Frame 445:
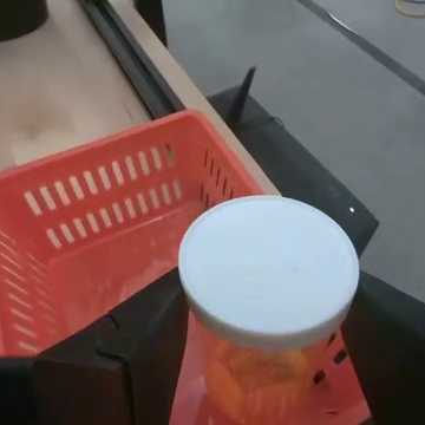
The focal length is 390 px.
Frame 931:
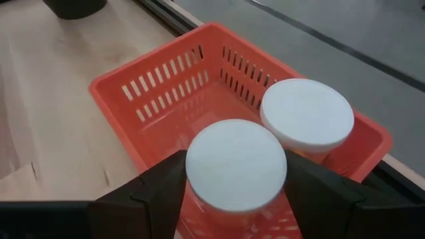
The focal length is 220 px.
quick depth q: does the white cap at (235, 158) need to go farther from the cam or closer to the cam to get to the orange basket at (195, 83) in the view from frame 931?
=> Farther
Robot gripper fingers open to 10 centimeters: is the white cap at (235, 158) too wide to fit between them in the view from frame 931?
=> No
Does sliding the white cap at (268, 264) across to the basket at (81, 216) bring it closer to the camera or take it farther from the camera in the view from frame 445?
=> Farther
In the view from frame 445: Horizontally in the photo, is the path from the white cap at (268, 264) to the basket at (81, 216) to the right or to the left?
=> Left
